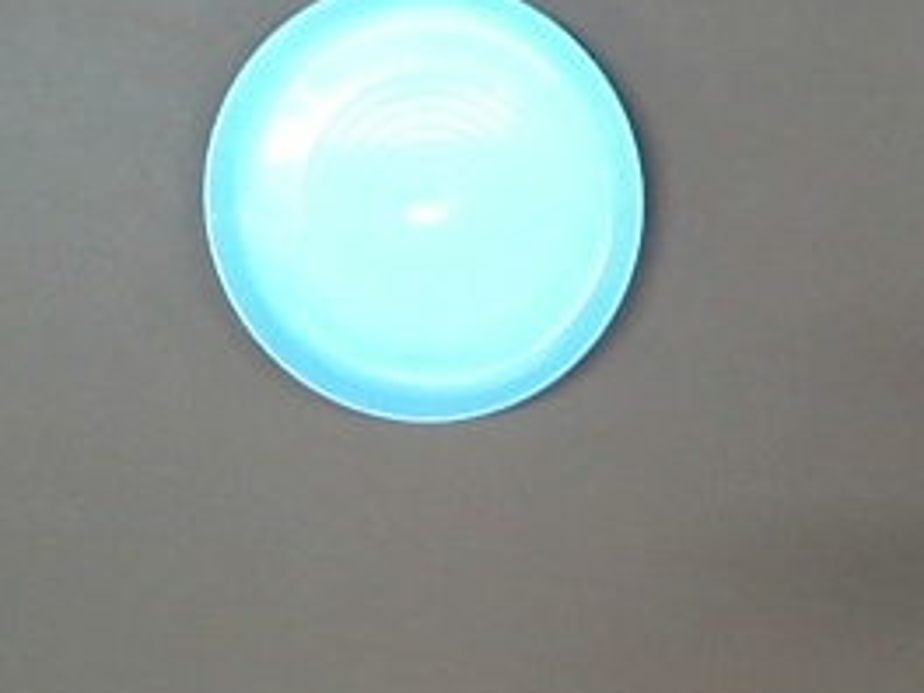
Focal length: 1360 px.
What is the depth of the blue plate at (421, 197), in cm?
56.4
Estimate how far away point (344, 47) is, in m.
0.567
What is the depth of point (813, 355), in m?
0.596
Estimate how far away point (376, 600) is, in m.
0.615
